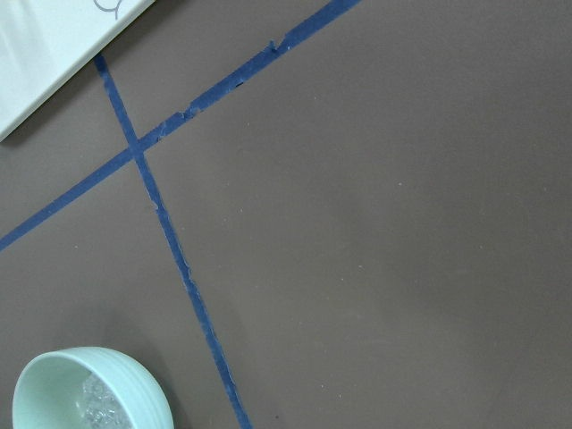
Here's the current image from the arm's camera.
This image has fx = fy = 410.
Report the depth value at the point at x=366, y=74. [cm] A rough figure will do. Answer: roughly 23 cm
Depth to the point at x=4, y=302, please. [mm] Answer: roughly 398 mm
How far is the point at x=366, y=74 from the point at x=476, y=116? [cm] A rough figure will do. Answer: roughly 6 cm
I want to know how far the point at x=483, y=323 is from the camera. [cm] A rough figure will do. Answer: roughly 22 cm
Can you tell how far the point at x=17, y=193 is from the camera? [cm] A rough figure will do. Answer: roughly 37 cm
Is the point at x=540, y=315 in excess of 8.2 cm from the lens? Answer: yes
